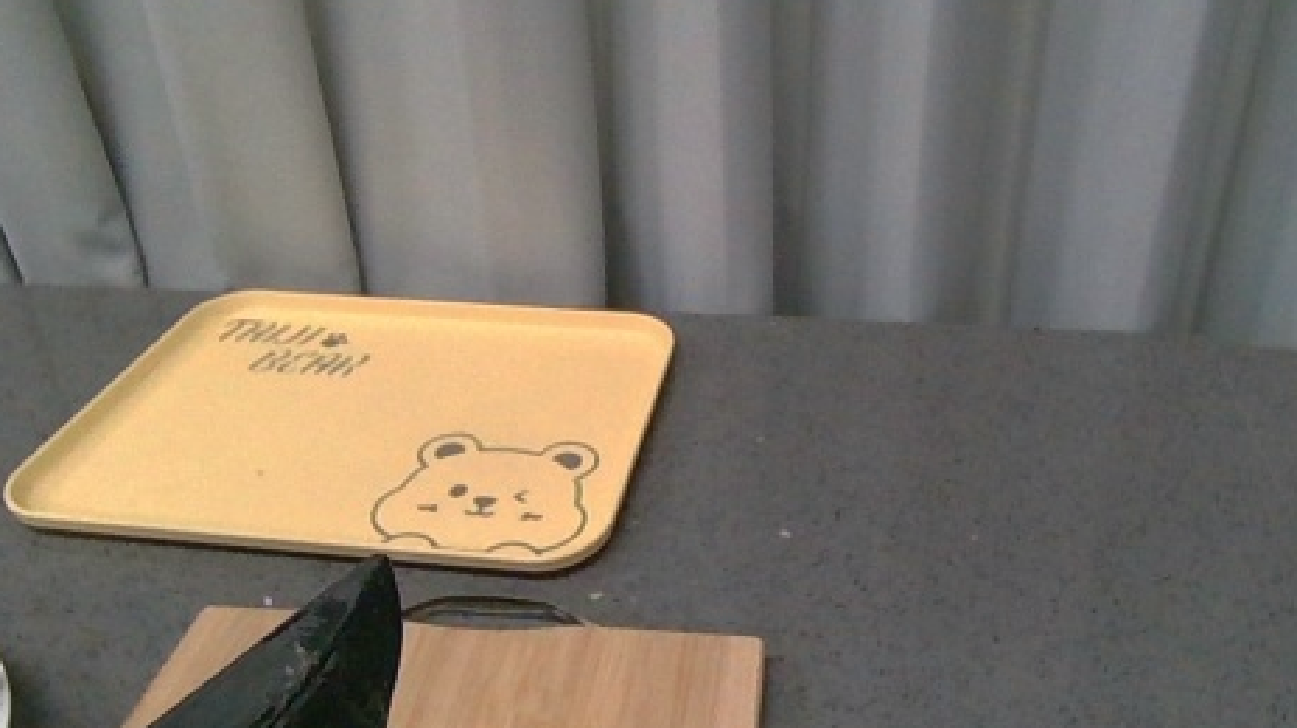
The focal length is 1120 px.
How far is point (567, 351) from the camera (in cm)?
68.3
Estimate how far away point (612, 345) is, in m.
0.686
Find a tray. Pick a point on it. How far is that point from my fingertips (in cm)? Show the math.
Where the fingertips would meet: pixel (831, 586), depth ≈ 10.0 cm
Tray: pixel (415, 432), depth ≈ 60.9 cm
Forward = object depth - fingertip depth = 60.9 - 10.0 = 50.9 cm
Right of the fingertips ≈ -18.6 cm
Down from the fingertips ≈ 3.0 cm
Distance = sqrt(forward^2 + right^2 + down^2) = sqrt(50.9^2 + (-18.6)^2 + 3.0^2) = 54.3 cm
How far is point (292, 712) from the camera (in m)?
0.079
